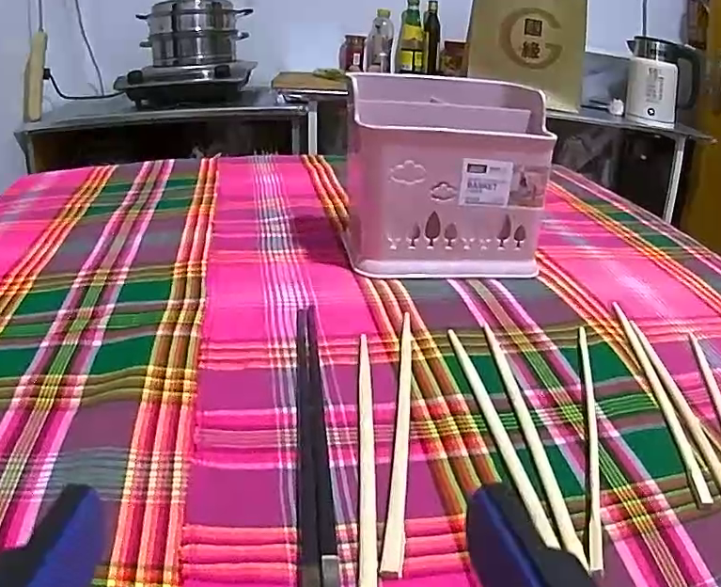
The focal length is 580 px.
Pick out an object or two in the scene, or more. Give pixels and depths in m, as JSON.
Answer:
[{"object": "pink plaid table", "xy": [27, 370], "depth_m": 0.287}, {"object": "steel pot", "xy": [196, 36], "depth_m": 1.352}, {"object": "pink utensil basket", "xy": [447, 186], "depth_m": 0.399}]

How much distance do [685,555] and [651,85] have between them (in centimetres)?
144.5

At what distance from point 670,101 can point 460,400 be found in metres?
1.418

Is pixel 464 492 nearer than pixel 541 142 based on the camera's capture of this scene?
Yes

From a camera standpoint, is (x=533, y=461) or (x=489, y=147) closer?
(x=533, y=461)

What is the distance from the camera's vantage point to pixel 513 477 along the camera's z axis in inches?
9.40

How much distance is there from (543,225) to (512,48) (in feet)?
3.025

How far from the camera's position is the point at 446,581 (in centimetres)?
18.9

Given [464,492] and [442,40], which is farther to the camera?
[442,40]

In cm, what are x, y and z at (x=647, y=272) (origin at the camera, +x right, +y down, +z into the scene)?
(25.2, -2.2, 46.3)

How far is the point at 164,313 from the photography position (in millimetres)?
349

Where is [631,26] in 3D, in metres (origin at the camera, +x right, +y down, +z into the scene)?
(0.941, -0.906, 1.661)

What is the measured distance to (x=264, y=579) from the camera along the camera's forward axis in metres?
0.185

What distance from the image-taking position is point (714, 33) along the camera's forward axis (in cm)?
132.5

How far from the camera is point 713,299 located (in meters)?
0.427

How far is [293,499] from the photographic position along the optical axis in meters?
0.222

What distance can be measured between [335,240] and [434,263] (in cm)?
9.9

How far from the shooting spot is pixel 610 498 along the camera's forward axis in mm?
229
